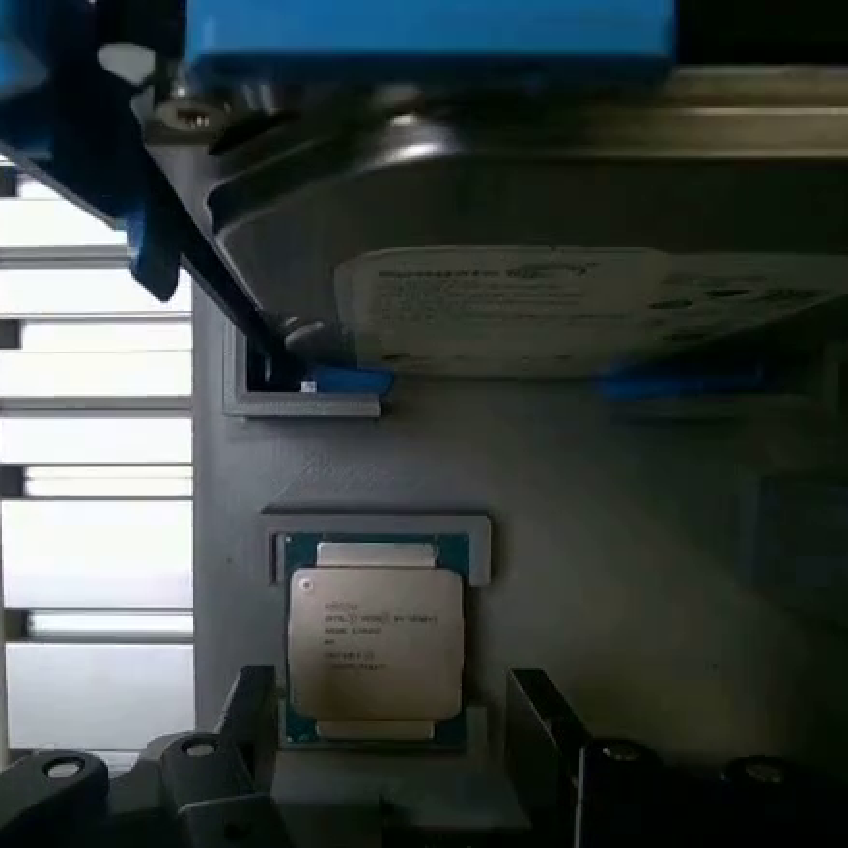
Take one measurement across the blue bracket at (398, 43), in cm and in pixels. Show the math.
Physical size: about 2.4 cm
Opposite edges: (186, 43), (673, 43)
Size in the image = 673 - 186 = 487 px
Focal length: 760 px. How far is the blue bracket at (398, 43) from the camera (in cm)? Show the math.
Depth = focal length * physical size / size in the image = 760 * 2.4 / 487 = 3.7 cm
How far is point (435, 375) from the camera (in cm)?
18.0
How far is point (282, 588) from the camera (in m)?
0.186
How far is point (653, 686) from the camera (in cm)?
19.1
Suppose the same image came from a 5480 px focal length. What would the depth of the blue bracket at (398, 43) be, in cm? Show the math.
Depth = focal length * physical size / size in the image = 5480 * 2.4 / 487 = 27.0 cm
